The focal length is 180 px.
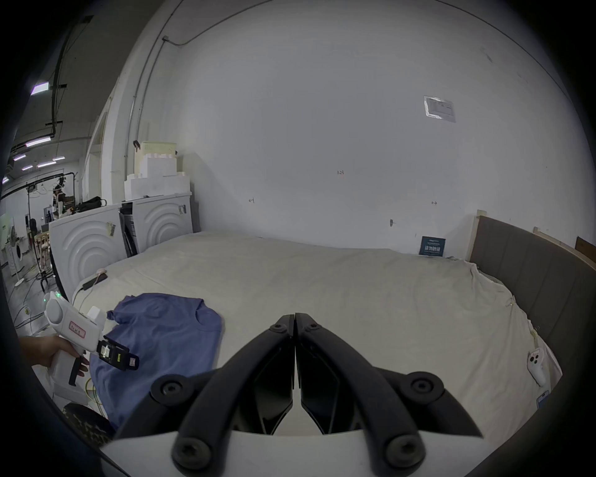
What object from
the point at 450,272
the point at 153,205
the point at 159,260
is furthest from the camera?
the point at 153,205

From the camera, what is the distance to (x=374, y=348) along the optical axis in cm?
34.4

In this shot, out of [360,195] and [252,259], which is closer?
[252,259]

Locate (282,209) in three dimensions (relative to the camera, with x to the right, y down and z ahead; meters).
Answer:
(-0.107, -0.203, 1.209)

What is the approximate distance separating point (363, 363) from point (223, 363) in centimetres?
38.2

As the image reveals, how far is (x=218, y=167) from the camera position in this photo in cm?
131.1

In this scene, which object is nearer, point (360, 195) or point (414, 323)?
point (414, 323)

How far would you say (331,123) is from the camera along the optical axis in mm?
950

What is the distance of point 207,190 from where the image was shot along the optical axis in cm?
141.1

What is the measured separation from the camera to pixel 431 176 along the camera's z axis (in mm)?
829

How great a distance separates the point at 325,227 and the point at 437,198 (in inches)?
29.79

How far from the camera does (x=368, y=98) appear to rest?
32.26 inches

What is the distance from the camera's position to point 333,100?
89.6cm

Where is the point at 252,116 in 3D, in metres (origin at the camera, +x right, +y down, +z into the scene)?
(-0.343, -0.923, 1.097)

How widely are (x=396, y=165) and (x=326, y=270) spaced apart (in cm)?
75.1

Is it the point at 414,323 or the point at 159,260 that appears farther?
the point at 159,260

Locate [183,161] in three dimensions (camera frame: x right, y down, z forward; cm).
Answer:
(-116.9, -79.7, 144.5)

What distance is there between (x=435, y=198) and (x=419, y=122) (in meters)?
0.49

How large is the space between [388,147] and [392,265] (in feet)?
2.25

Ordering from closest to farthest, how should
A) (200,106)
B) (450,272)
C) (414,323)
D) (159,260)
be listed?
(414,323) < (450,272) < (159,260) < (200,106)

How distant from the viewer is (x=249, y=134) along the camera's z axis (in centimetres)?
114.4

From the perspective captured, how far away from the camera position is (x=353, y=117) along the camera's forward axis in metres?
0.89

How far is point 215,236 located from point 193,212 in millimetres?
601
